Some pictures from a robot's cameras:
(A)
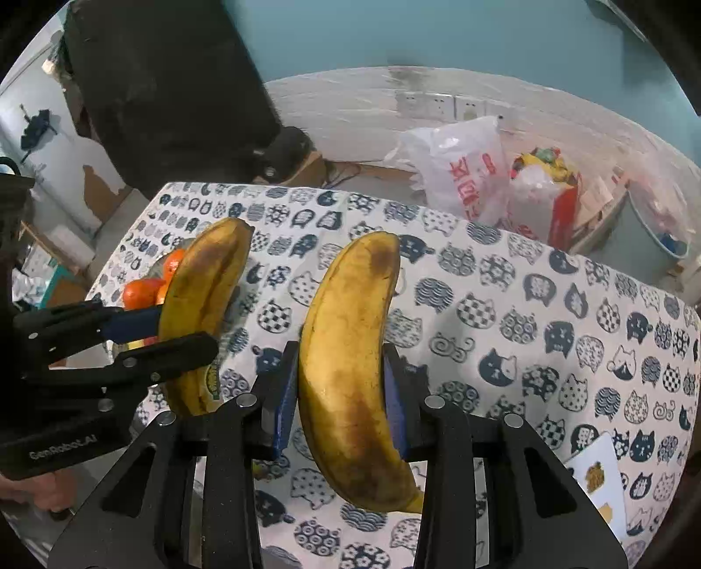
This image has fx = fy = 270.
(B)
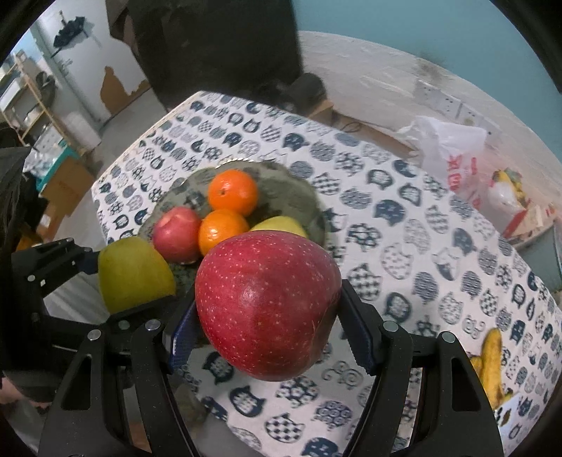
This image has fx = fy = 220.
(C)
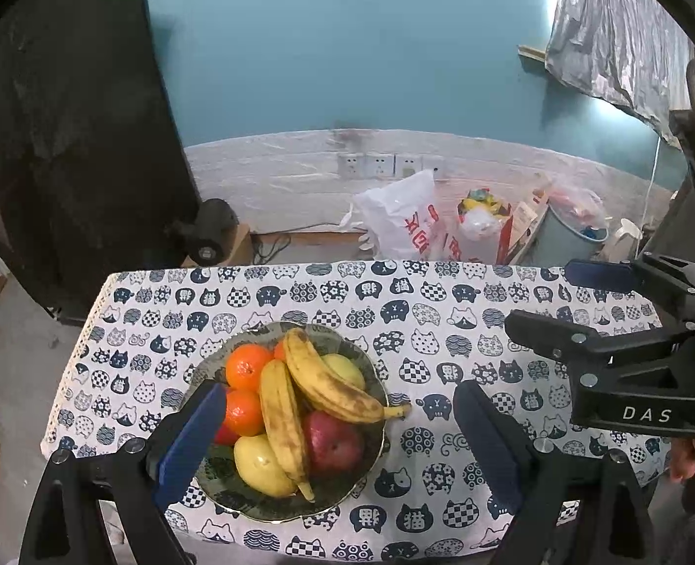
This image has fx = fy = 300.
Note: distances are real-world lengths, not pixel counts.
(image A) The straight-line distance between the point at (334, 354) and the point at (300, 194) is 326 millimetres.
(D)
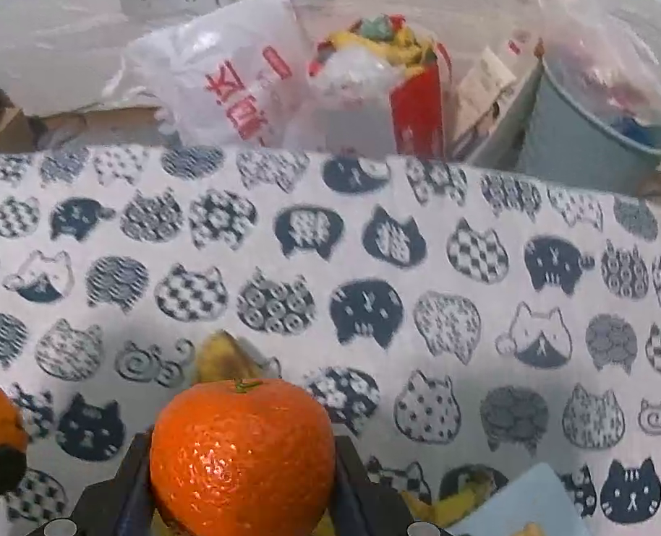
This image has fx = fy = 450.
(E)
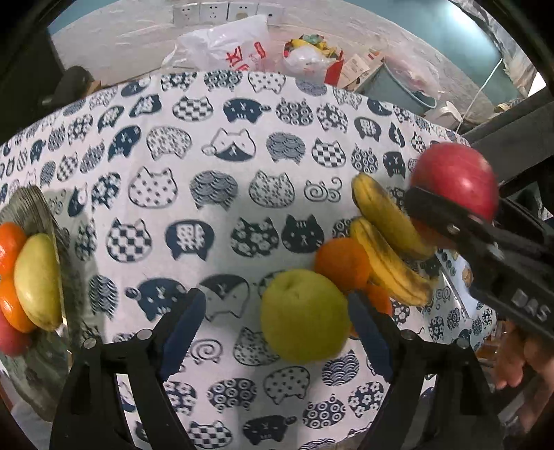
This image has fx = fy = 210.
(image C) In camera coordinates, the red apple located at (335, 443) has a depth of 251 millimetres.
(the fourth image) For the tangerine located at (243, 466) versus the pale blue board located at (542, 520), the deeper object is the pale blue board.
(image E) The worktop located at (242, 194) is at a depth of 179 millimetres.
